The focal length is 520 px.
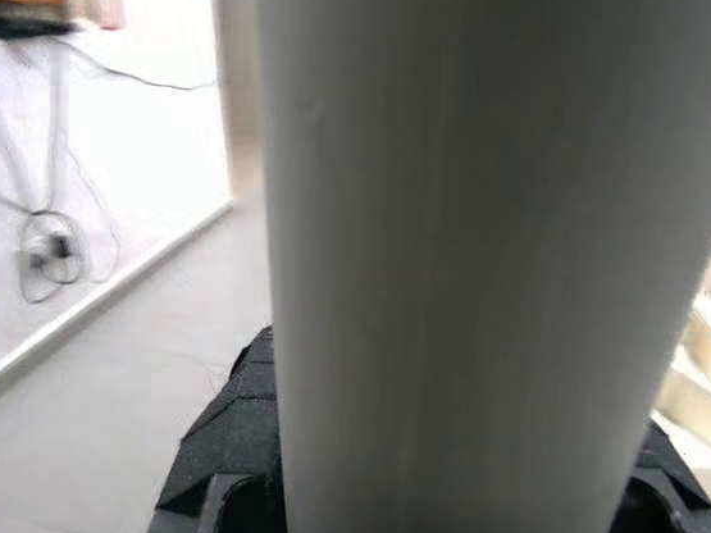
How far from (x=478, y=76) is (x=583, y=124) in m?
0.010

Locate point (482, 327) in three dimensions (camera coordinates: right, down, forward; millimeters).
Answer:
(13, 6, 53)

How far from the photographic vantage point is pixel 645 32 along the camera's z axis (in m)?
0.044

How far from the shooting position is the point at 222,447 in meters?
0.067

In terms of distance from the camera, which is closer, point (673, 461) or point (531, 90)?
point (531, 90)

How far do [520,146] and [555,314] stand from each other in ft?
0.057

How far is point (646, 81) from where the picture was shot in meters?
0.045

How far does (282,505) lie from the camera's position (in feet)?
0.217

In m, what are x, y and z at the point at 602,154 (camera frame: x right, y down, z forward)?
(0.023, -0.010, 0.047)

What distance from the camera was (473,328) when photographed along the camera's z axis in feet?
0.174

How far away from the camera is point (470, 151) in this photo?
0.047 m

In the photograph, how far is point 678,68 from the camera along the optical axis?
4.5cm

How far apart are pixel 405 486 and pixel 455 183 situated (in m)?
0.037

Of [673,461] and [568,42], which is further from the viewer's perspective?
[673,461]

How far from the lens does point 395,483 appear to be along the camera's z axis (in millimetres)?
63

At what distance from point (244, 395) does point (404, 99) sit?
51mm

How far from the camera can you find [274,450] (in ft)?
0.217

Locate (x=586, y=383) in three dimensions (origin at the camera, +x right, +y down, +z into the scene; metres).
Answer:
(0.025, 0.013, 0.055)

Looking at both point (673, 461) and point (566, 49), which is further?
point (673, 461)

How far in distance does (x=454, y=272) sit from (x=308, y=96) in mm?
23
